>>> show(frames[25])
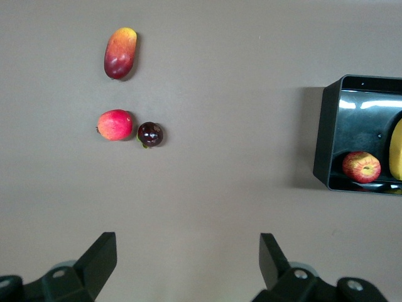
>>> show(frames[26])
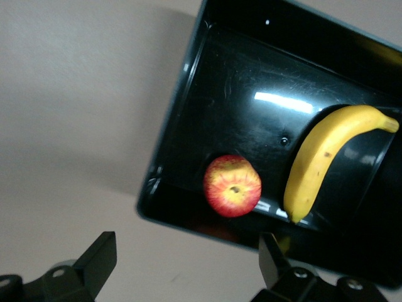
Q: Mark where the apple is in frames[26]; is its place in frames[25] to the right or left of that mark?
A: right
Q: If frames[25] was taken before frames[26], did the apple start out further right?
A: yes
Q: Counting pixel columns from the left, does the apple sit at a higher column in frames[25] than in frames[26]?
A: yes
